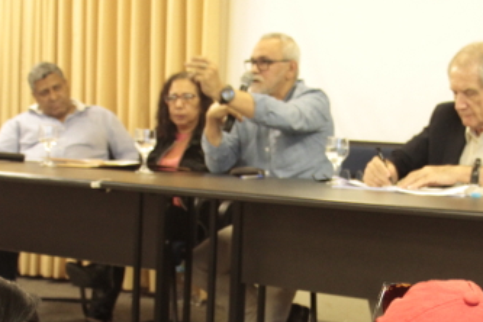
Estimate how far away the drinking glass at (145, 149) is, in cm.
351.8
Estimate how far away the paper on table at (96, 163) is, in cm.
337.7
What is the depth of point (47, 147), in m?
3.394
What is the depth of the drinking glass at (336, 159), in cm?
281.1
